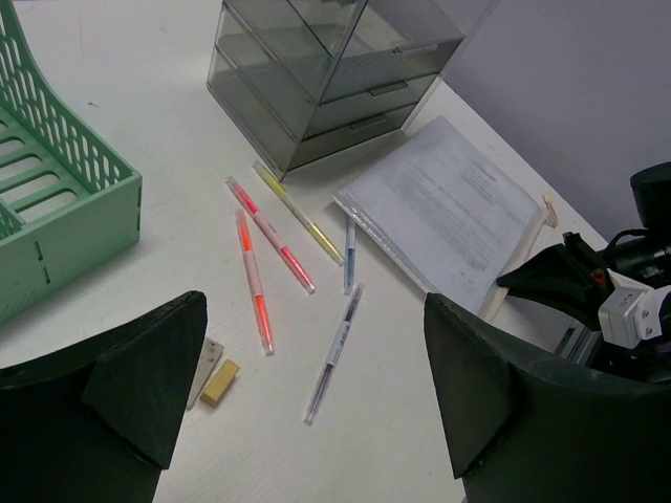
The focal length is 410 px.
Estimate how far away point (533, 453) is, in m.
0.07
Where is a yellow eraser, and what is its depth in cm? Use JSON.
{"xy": [220, 381], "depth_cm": 31.8}
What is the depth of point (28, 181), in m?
0.36
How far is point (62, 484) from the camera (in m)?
0.07
